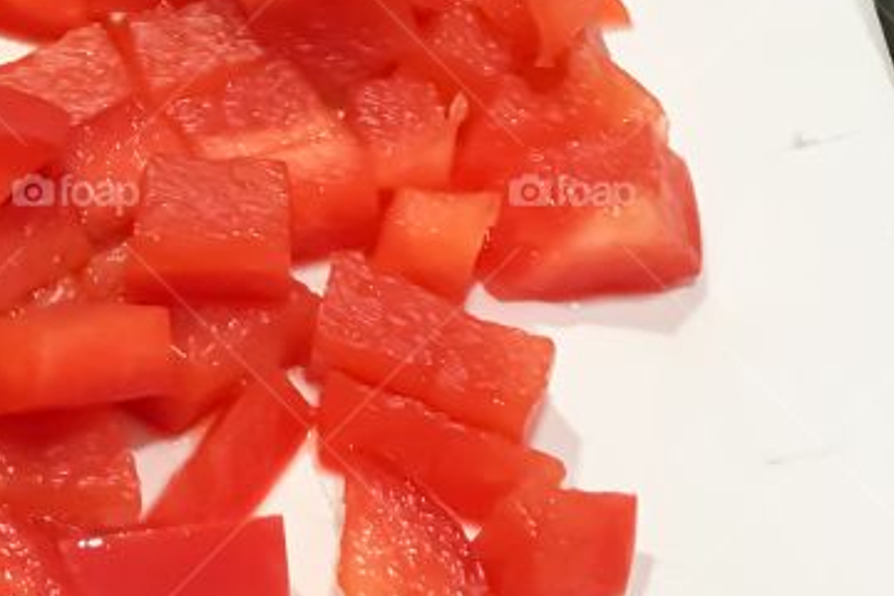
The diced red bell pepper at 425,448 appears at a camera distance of forty-one centimetres.
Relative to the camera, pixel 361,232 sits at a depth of forty-three centimetres.
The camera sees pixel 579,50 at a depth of forty-four centimetres.
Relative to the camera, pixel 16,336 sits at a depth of forty-one centimetres.
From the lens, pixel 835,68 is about forty-four centimetres away.
